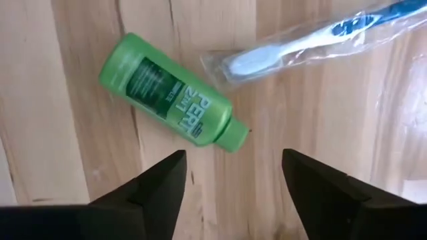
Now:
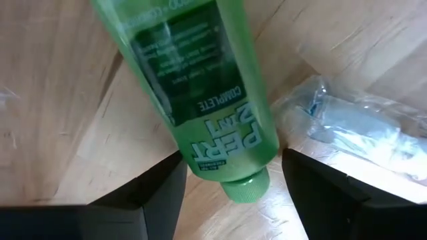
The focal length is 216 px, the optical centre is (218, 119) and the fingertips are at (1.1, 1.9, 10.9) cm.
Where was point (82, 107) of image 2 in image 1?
[130, 143]
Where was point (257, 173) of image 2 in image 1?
[230, 117]
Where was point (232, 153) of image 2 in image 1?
[200, 116]
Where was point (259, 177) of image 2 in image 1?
[233, 118]
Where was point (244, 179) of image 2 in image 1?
[225, 127]
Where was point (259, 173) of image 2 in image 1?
[230, 116]
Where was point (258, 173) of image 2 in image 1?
[230, 117]
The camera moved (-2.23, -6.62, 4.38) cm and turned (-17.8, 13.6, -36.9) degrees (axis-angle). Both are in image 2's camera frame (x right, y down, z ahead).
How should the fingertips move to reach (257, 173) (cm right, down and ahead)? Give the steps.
Match in image 1: (230, 117)
Lens distortion: small
Corrected for the turn = (230, 117) rotated by (17.8, -13.6, 36.9) degrees = (202, 43)
Parallax in y = 43 − 173 = -130 px
Pixels from centre = 43 − 119 = -76 px
Depth = (focal length × move down − pixels from centre × move ahead) / parallax = (216 × (-6.62) − (-76) × 4.38) / (-130) = (-1429.92 − (-332.88)) / (-130) = -1097.04 / (-130) = 8.4 cm
Right of the camera = (x − centre x) × depth / focal length = (257 − 218) × 8.4 / 216 = 1.5 cm
Down from the camera = (y − centre y) × depth / focal length = (173 − 119) × 8.4 / 216 = 2.1 cm
From the fingertips = (right, down, depth) − fingertips = (1.5, 2.1, 8.4) − (1.1, 1.9, 10.9) = (0.4, 0.2, -2.5) cm
Would the fingertips close on that exact spot? yes
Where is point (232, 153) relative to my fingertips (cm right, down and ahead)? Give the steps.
Match in image 1: (200, 116)
Lens distortion: small
Corrected for the turn = (200, 116) rotated by (17.8, -13.6, 36.9) degrees = (176, 20)
Parallax in y = 20 − 153 = -133 px
Pixels from centre = 20 − 119 = -99 px
Depth = (focal length × move down − pixels from centre × move ahead) / parallax = (216 × (-6.62) − (-99) × 4.38) / (-133) = (-1429.92 − (-433.62)) / (-133) = -996.3 / (-133) = 7.5 cm
Right of the camera = (x − centre x) × depth / focal length = (232 − 218) × 7.5 / 216 = 0.5 cm
Down from the camera = (y − centre y) × depth / focal length = (153 − 119) × 7.5 / 216 = 1.2 cm
From the fingertips = (right, down, depth) − fingertips = (0.5, 1.2, 7.5) − (1.1, 1.9, 10.9) = (-0.6, -0.7, -3.4) cm
Would the fingertips close on that exact spot? no
